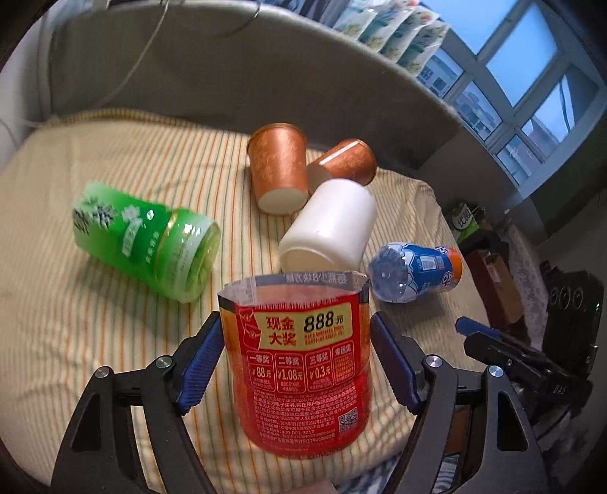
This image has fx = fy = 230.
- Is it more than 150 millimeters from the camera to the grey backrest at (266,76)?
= yes
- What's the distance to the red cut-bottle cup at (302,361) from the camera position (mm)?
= 80
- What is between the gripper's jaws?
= It is a container with a red label printed with Chinese text.
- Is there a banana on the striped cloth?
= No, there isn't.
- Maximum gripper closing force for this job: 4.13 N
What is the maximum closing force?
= 4.13 N
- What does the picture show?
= A gripper reaches toward a red-labelled container on a striped cloth, with a green container, two copper-coloured cups, a white container and a blue-labelled bottle nearby.
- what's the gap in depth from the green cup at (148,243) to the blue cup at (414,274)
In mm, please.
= 80
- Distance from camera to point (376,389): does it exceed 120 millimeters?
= yes
